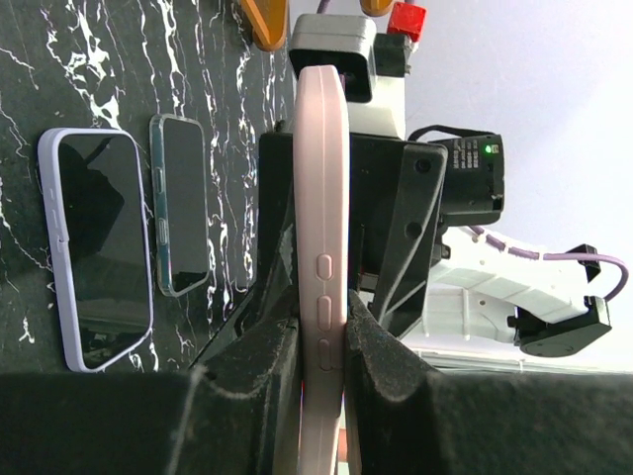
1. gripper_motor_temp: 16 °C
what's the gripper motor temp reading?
16 °C
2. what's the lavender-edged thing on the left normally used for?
It's a phone, so it's for calls, messages and running apps.
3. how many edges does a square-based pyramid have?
A square-based pyramid has 8 edges.
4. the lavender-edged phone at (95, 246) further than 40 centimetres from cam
nope
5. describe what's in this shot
A gripper holds a slim pink phone-like item edge-on, with two phones lying on a black marble-look surface and a white and black robot arm nearby.
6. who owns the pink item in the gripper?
I can't tell who owns it from the photo.
